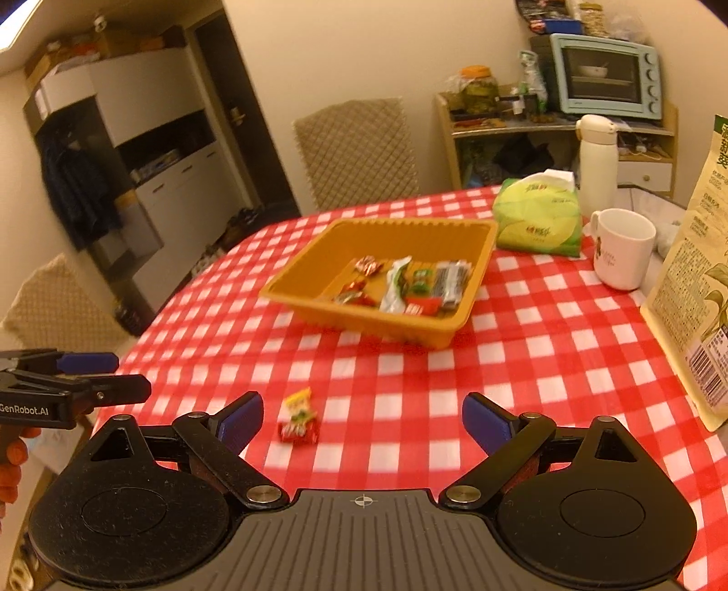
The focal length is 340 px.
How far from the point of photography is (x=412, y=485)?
0.264 m

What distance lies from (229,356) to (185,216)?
242.8 centimetres

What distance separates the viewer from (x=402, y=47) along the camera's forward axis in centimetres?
103.4

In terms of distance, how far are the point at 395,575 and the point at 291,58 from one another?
157.2 cm

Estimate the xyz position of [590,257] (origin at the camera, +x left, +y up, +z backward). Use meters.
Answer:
(-0.328, 0.082, -0.408)

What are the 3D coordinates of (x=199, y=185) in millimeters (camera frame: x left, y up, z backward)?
(1408, 1103, -2518)

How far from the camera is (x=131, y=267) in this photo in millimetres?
2010

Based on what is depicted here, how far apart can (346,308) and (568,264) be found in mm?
313

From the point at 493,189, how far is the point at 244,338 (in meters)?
0.566

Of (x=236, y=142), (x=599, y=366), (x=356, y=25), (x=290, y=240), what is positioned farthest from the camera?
(x=236, y=142)

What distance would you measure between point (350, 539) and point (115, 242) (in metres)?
2.871

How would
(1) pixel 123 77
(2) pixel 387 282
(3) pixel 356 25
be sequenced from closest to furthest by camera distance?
1. (2) pixel 387 282
2. (3) pixel 356 25
3. (1) pixel 123 77

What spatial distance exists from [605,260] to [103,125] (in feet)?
8.760

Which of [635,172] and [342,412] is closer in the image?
[342,412]

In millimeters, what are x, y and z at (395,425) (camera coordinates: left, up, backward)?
(-30, -107, -314)

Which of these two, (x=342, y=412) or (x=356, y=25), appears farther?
(x=356, y=25)

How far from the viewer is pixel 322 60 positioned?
3.621 feet

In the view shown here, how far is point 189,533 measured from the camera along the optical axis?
0.042 m

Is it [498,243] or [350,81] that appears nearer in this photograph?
[498,243]

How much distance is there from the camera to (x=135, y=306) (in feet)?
6.644

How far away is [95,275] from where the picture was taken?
73.01 inches

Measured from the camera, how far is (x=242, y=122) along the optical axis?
2.769m

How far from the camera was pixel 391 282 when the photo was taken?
0.459 meters
